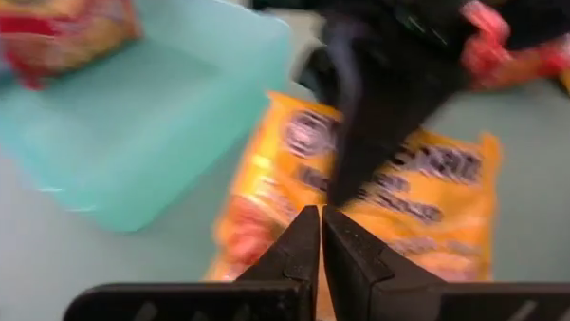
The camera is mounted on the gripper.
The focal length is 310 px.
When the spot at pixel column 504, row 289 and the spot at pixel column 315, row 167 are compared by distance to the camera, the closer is the spot at pixel column 504, row 289.
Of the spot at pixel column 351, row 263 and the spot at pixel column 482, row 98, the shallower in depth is the spot at pixel column 351, row 263.
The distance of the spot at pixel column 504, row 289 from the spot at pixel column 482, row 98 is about 10.5 inches.
